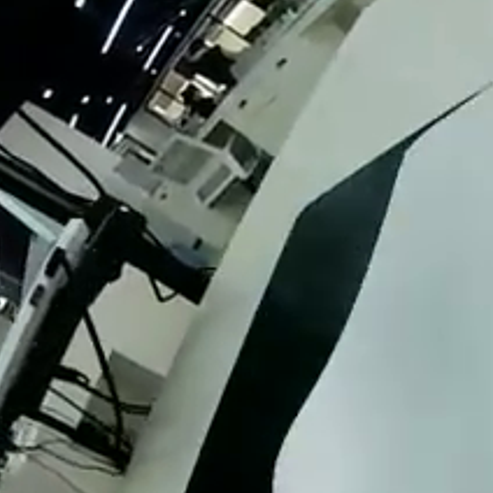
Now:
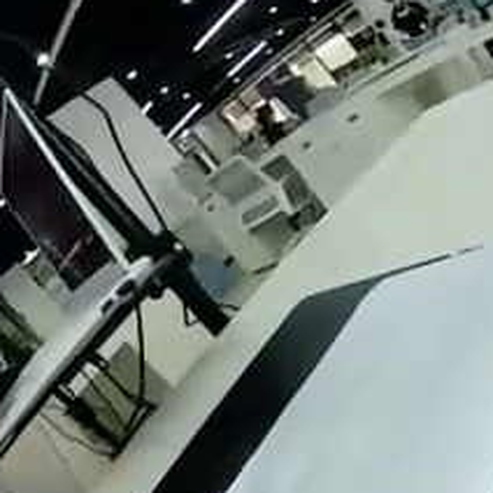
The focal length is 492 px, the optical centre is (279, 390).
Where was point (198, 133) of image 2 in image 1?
[132, 134]
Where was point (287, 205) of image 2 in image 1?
[239, 170]
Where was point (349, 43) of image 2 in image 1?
[254, 4]
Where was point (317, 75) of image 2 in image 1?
[232, 42]
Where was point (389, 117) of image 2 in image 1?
[317, 48]
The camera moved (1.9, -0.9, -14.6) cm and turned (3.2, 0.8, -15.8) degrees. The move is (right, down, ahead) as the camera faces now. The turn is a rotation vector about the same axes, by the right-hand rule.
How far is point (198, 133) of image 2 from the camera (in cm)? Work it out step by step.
Match in image 1: (132, 134)
Lens distortion: too large to triangulate
Depth by eye ≈ 492.5 cm
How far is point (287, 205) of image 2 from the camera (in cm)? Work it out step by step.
Match in image 1: (239, 170)
Lens distortion: too large to triangulate
Depth by eye ≈ 299.9 cm
